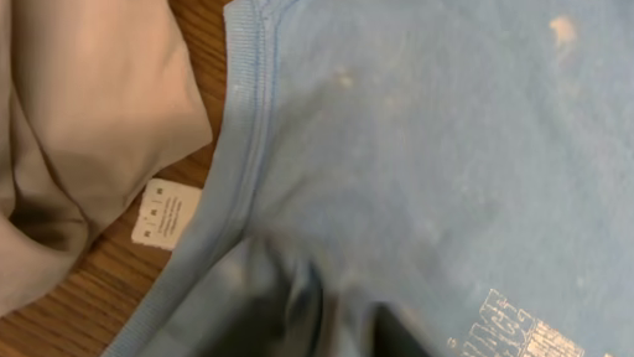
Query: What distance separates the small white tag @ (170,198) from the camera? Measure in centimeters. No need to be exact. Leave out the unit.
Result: 16
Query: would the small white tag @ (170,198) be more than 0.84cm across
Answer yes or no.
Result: yes
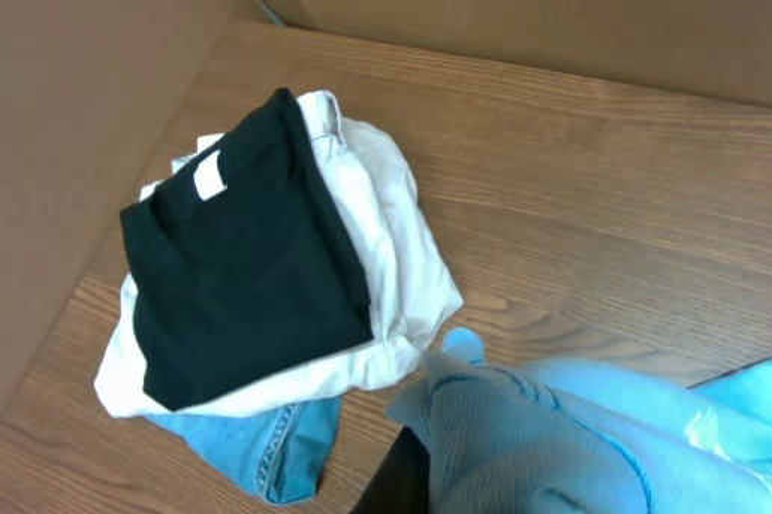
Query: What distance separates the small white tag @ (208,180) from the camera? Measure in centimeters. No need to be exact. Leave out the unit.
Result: 38
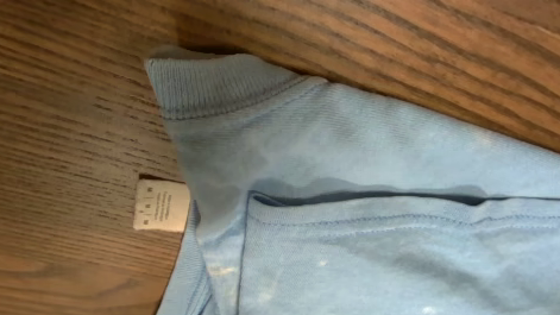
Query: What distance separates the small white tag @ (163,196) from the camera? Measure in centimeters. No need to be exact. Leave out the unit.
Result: 16
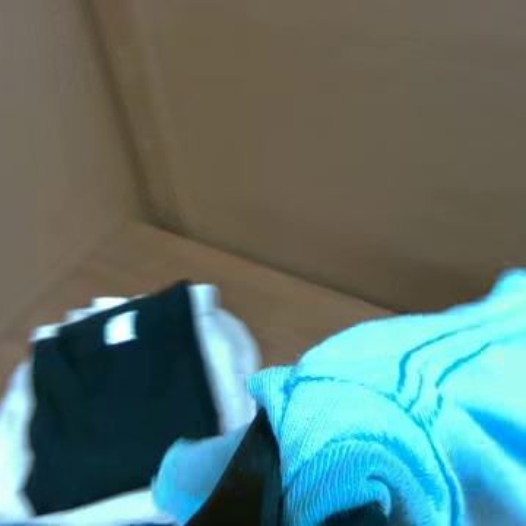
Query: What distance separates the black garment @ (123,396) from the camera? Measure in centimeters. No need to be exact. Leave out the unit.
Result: 49
